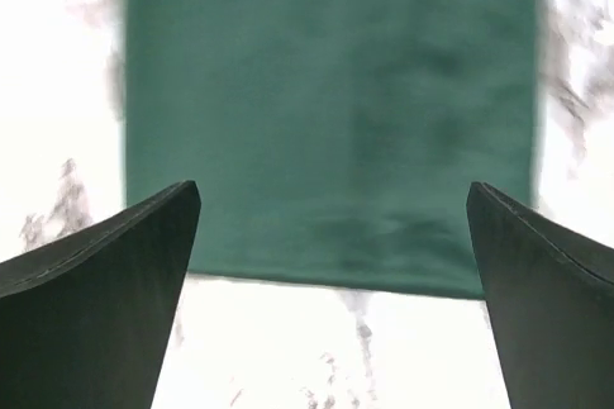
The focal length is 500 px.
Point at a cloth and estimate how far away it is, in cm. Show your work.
Position in the image: (333, 56)
Opposite edges: (127, 70), (534, 70)
Apparent span = 534 - 127 = 407 px
Actual span ≈ 24.4 cm
Depth = focal length × actual span / apparent span = 500 × 24.4 / 407 = 30.0 cm
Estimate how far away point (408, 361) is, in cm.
29.0
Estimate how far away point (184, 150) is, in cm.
30.7
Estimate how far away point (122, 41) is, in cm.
31.6
